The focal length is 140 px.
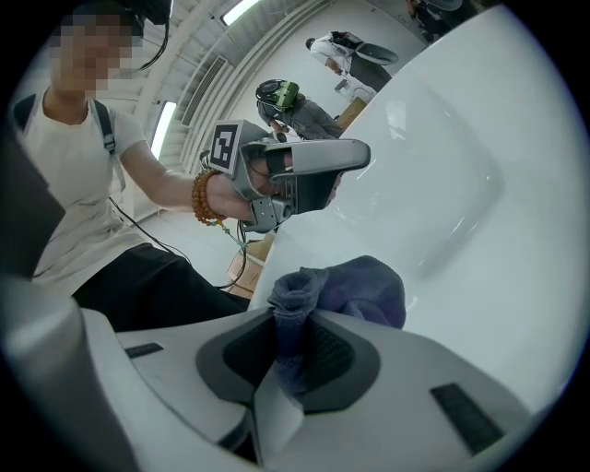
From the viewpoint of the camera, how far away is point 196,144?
1949 mm

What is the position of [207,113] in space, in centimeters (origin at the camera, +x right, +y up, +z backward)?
(-148.6, 204.5, -172.7)

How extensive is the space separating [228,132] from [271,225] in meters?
0.137

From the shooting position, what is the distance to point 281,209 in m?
0.181

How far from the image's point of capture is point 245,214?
0.200 meters

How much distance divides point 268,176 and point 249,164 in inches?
1.11

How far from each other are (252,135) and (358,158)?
13.0 cm

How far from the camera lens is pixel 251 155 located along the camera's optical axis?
0.153 m

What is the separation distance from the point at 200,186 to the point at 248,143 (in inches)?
4.41

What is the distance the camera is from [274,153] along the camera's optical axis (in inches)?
5.84

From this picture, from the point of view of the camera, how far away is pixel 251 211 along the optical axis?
193 mm

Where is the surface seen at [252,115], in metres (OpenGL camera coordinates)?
(-0.797, 2.217, -2.127)

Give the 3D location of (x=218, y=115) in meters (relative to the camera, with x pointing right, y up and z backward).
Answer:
(-1.385, 2.153, -1.928)

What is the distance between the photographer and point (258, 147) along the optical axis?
5.82 inches

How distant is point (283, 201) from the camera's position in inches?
7.10

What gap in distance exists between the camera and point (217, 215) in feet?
0.720
